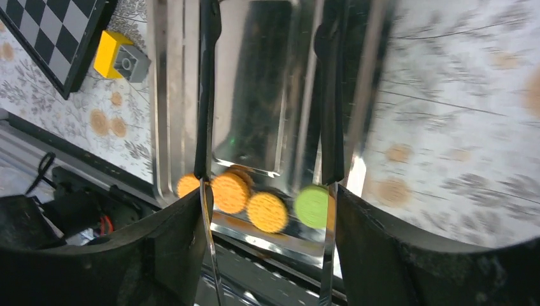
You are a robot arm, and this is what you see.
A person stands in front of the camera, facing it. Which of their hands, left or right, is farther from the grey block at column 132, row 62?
left
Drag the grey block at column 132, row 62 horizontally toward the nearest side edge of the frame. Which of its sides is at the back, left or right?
right
